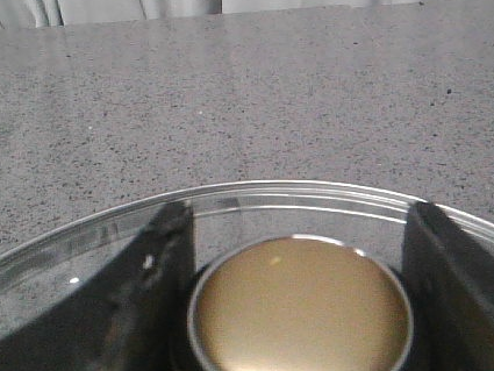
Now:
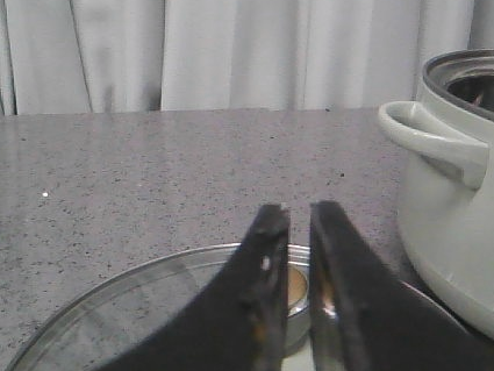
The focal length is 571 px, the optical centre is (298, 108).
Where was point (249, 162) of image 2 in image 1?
[330, 77]
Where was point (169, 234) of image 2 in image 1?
[237, 179]
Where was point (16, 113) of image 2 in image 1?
[62, 22]
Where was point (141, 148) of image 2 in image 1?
[201, 63]
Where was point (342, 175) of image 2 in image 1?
[449, 91]
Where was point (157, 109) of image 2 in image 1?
[218, 12]
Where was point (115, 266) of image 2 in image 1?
hidden
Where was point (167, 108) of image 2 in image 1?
[230, 10]
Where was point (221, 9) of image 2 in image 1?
out of view
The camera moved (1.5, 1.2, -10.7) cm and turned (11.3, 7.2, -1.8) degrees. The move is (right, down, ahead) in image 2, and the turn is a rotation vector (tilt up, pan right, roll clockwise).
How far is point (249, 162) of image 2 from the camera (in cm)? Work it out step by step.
Same point in image 1: (330, 77)
Lens distortion: small
With the camera's turn undone = (330, 77) rotated by (-11.3, -7.2, 1.8) degrees = (257, 190)
Parallax in y = 190 - 162 = 28 px
Pixels from centre = 190 - 108 = 82 px
Depth = (focal length * move down - pixels from centre * move ahead) / parallax = (571 * 1.2 - 82 * (-10.7)) / 28 = (685.2 - (-877.4)) / 28 = 1562.6 / 28 = 55.8 cm
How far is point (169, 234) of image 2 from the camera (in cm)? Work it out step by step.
Same point in image 1: (237, 179)
Lens distortion: small
With the camera's turn undone = (237, 179) rotated by (-11.3, -7.2, 1.8) degrees = (154, 298)
Parallax in y = 298 - 234 = 64 px
Pixels from centre = 298 - 108 = 190 px
Depth = (focal length * move down - pixels from centre * move ahead) / parallax = (571 * 1.2 - 190 * (-10.7)) / 64 = (685.2 - (-2033)) / 64 = 2718.2 / 64 = 42.5 cm
